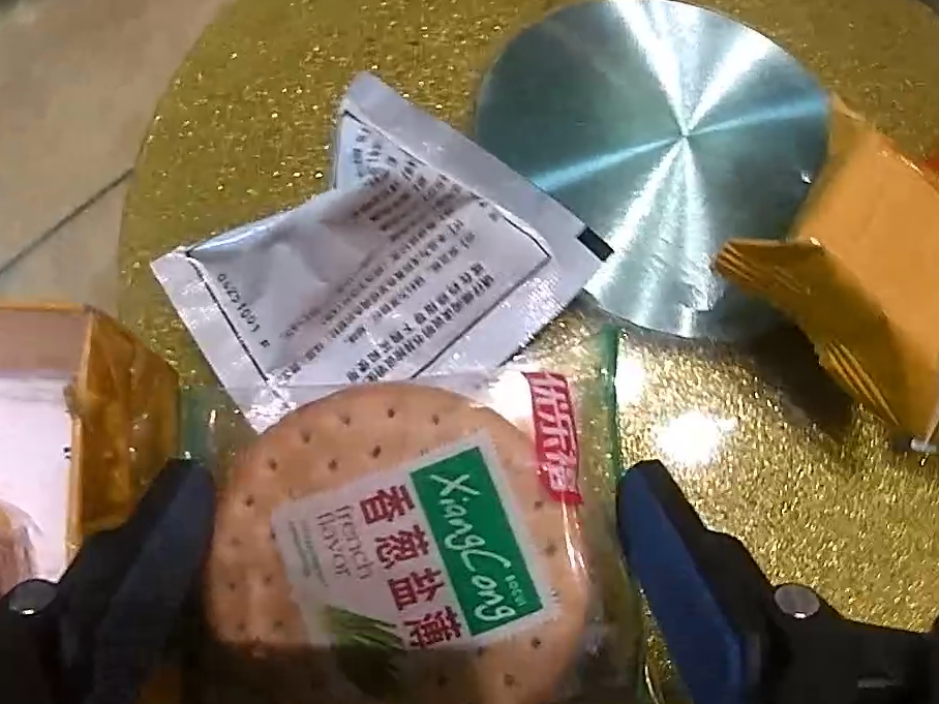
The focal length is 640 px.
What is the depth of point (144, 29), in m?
0.239
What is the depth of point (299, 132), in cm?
18.0
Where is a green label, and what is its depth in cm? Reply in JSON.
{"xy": [456, 490], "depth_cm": 10.6}
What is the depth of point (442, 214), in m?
0.131
